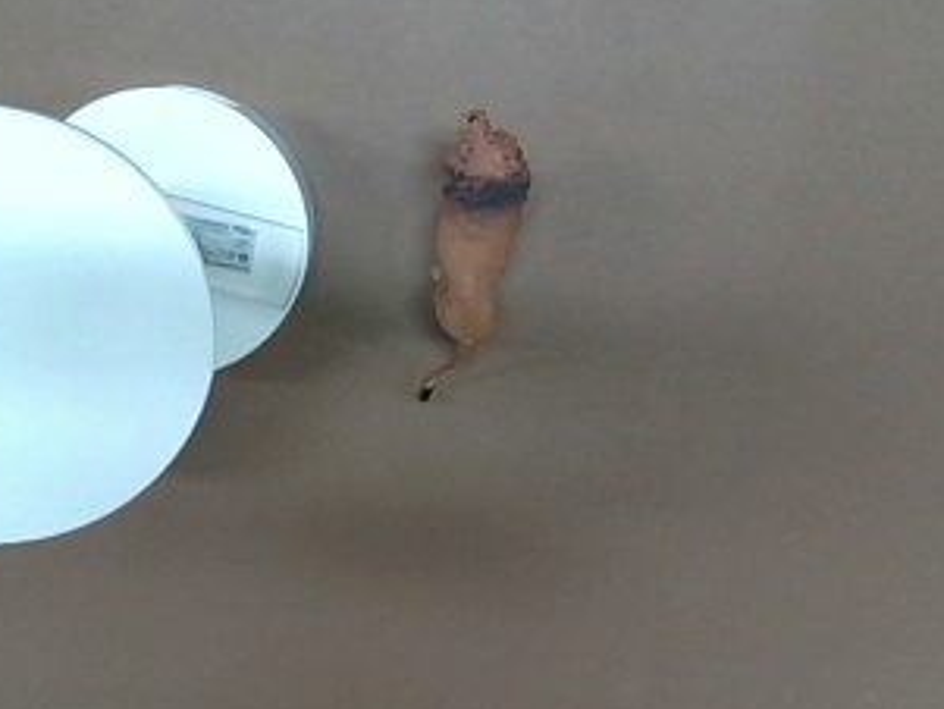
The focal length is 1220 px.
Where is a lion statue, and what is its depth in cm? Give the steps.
Position in the image: (481, 249)
Opposite edges: (432, 250), (509, 263)
Span in pixels = sqrt((509 - 432)**2 + (263 - 250)**2) = 78 px
Real span ~ 3.1 cm
Depth = focal length * real span / span in pixels = 1220 * 3.1 / 78 = 48.5 cm
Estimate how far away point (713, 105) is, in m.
0.51
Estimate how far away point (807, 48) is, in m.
0.51
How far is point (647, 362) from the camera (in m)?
0.54
